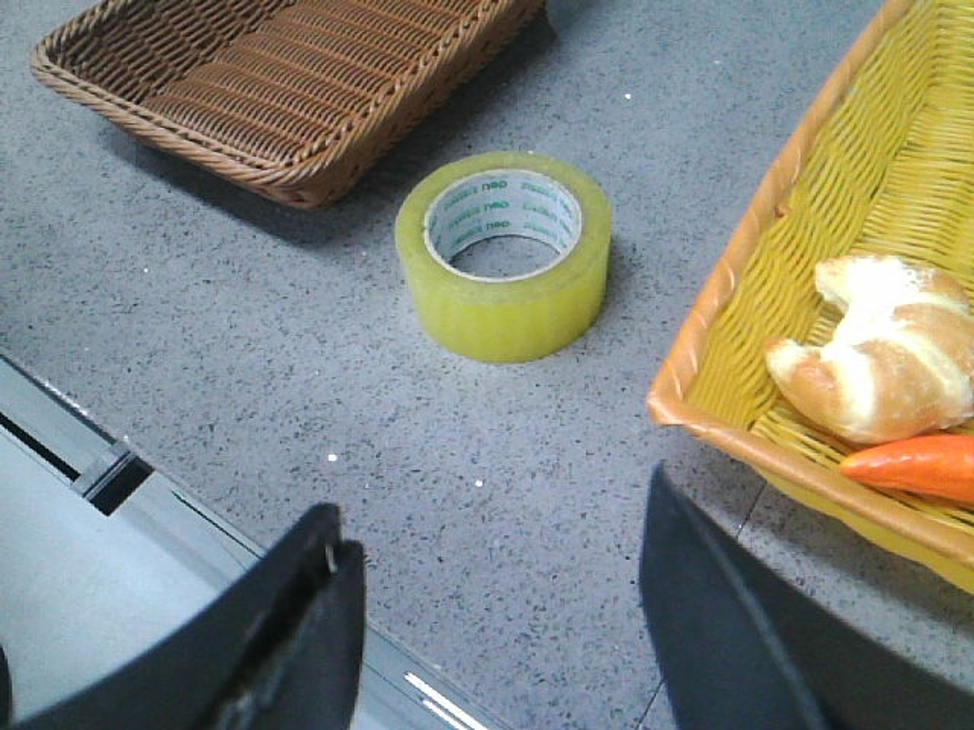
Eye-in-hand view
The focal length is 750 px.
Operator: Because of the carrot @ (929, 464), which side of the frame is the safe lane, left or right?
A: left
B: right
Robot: A
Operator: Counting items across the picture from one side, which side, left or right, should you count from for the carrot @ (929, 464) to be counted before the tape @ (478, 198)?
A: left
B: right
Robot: B
